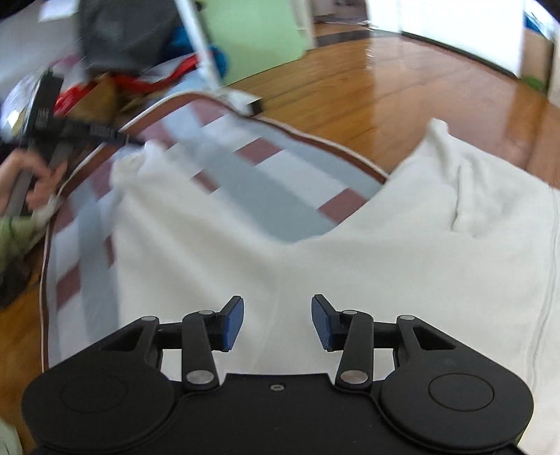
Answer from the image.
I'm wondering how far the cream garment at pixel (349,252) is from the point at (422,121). ~0.368 m.
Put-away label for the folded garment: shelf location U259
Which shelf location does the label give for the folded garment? The label gives shelf location U259.
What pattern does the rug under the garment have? Stripes and checks
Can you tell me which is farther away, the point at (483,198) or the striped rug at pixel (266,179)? The striped rug at pixel (266,179).
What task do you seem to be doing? Handling or folding a garment
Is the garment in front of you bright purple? No, it's cream or off-white.
